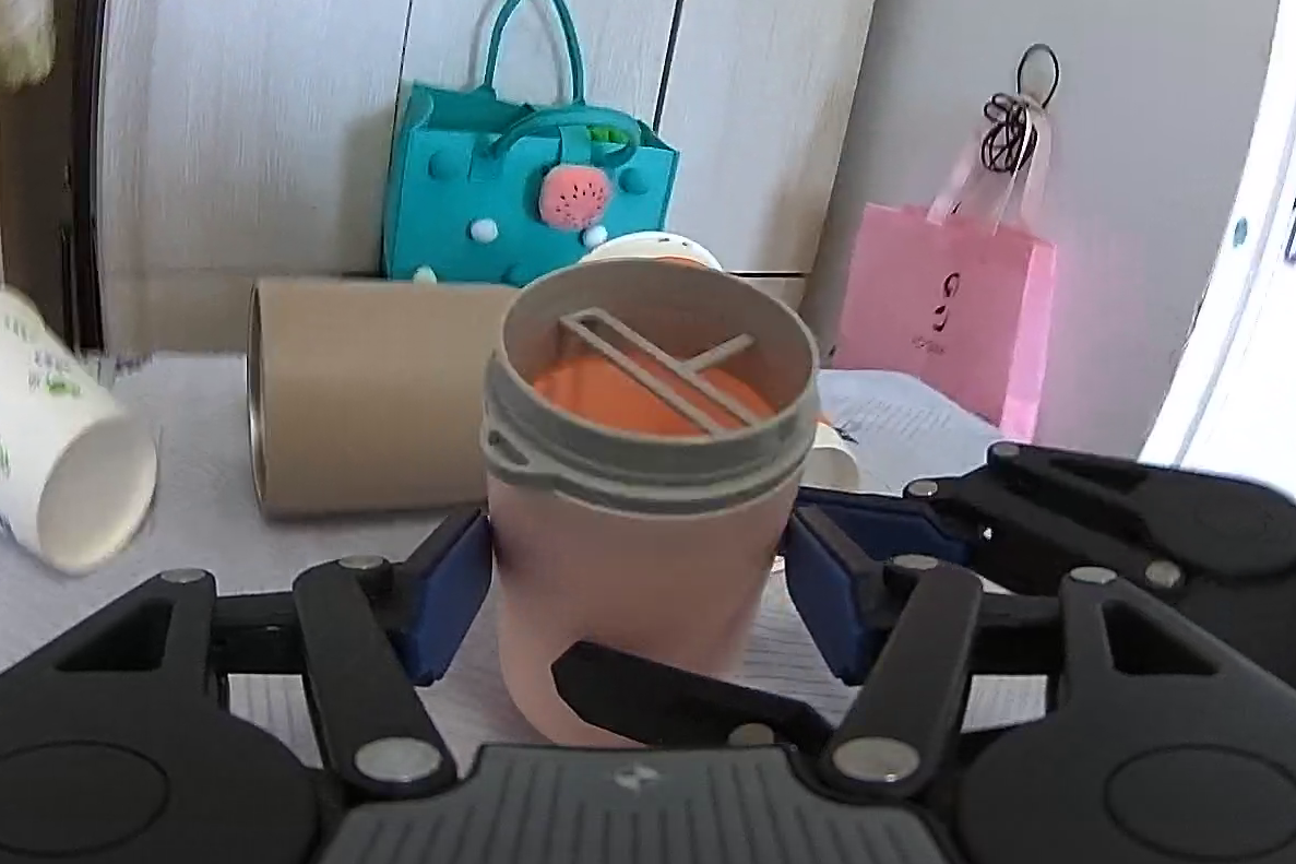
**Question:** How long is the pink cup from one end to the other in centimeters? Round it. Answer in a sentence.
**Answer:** It comes to about 7cm.

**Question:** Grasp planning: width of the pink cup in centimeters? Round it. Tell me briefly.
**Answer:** Best guess: 5cm.

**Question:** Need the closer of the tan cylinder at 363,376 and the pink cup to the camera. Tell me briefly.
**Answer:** the pink cup

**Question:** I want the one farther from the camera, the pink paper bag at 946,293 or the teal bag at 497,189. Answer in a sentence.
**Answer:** The farther one is the pink paper bag.

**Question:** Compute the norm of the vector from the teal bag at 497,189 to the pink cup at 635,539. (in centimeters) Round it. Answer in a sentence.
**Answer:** It's about 69cm.

